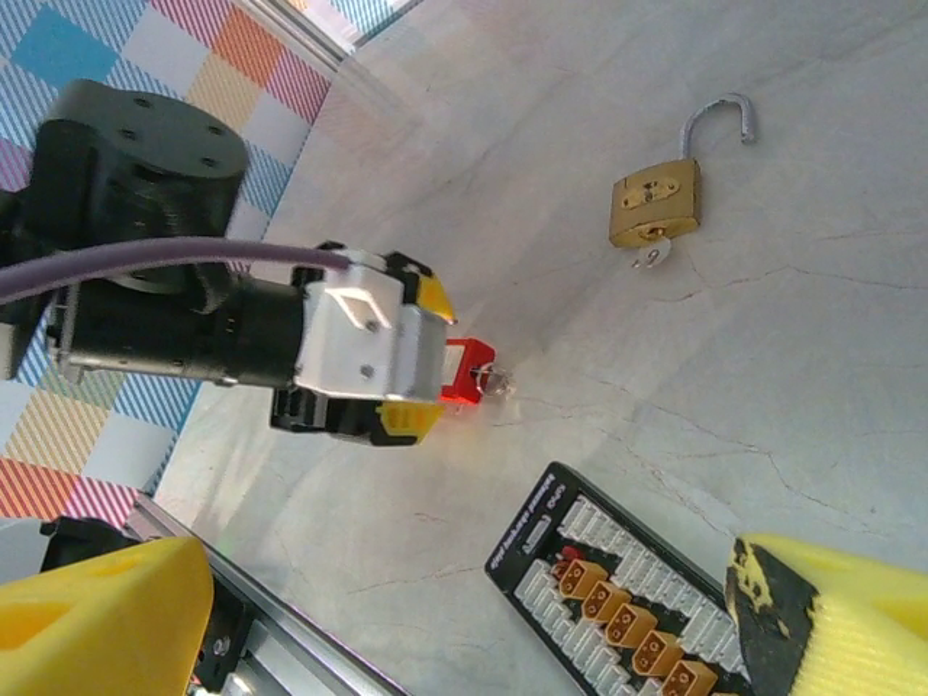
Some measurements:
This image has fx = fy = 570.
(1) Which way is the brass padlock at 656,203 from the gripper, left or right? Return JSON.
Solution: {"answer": "right"}
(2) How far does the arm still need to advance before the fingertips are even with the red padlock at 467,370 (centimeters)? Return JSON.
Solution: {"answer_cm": 24.4}
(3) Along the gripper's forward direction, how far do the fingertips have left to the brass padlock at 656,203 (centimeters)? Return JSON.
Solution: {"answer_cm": 23.9}
